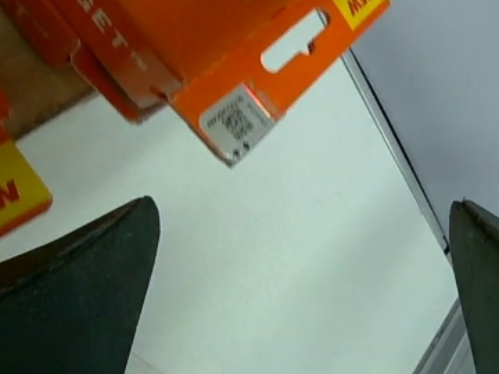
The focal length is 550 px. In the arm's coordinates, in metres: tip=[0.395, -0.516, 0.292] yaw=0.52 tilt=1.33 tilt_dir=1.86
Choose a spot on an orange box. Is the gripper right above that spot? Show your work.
Orange box: pixel (22, 0)
Where the gripper would land: (31, 276)
Error right in the picture ≈ -0.075 m
Error up in the picture ≈ 0.042 m
Picture right, in the arm's axes = (cos(yaw), sin(yaw)) = (cos(0.52), sin(0.52)) = (0.868, 0.497)
Picture up, in the arm's axes = (-sin(yaw), cos(yaw)) = (-0.497, 0.868)
Move = error right × picture right + error up × picture up = -0.075 × (0.868, 0.497) + 0.042 × (-0.497, 0.868) = (-0.086, -0.001) m
New position = tip + move = (0.395, -0.516) + (-0.086, -0.001) = (0.309, -0.517) m
Length of the move = √((-0.086)² + (-0.001)²) = 0.086 m
Lined up (within 0.02 m)? 0.086 ≥ 0.02, so no
